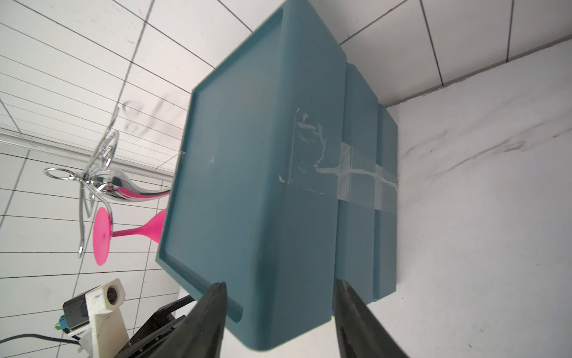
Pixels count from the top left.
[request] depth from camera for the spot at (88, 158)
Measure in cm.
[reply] 62.1 cm
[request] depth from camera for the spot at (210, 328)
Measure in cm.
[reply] 7.5 cm
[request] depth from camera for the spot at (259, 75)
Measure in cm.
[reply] 15.4 cm
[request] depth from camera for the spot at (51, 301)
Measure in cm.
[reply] 53.3 cm
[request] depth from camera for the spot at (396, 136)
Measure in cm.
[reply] 27.8 cm
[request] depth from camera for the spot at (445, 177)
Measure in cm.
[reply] 23.9 cm
